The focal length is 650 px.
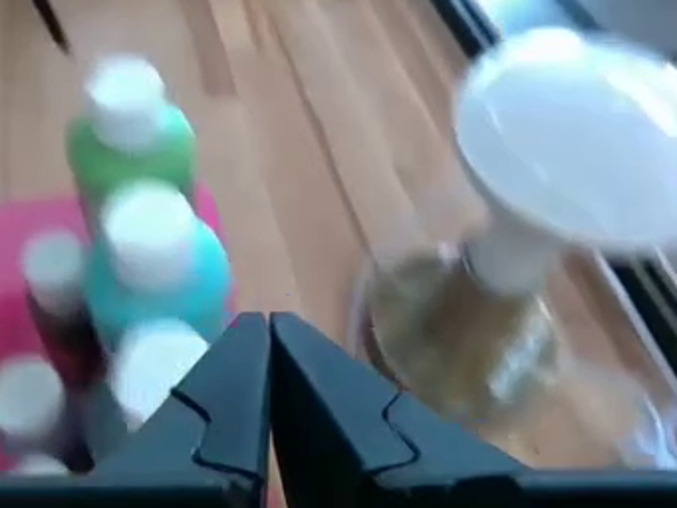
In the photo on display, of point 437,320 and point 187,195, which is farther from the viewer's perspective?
point 437,320

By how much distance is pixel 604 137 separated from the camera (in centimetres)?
22.9

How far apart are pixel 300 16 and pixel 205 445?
0.512 meters

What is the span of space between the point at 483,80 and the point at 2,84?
355 mm

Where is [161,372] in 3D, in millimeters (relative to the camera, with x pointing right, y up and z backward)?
(-45, -30, -159)

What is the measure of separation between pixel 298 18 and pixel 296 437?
49.0cm

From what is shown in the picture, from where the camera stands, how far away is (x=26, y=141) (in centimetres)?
40.6

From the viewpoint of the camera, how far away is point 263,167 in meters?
0.425

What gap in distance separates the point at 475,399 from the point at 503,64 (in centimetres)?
16.6

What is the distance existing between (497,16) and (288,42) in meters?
0.167

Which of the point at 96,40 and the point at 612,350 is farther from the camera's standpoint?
the point at 96,40

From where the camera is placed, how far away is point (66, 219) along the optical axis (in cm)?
31.4

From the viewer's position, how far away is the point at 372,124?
0.464 meters

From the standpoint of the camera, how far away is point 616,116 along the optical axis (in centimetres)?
23.3

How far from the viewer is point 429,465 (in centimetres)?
6.2

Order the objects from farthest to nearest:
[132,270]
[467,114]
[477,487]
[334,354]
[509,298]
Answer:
[509,298] → [467,114] → [132,270] → [334,354] → [477,487]

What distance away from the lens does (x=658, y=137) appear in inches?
9.03

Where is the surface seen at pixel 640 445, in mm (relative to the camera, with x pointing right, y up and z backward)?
(137, -88, -331)

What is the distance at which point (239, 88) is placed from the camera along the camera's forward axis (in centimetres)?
46.6

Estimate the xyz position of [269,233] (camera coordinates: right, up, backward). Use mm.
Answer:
(-43, 13, -395)

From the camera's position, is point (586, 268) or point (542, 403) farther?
point (586, 268)

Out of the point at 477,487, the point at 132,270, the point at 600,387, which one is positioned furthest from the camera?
the point at 600,387

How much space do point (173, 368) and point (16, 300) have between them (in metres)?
0.225
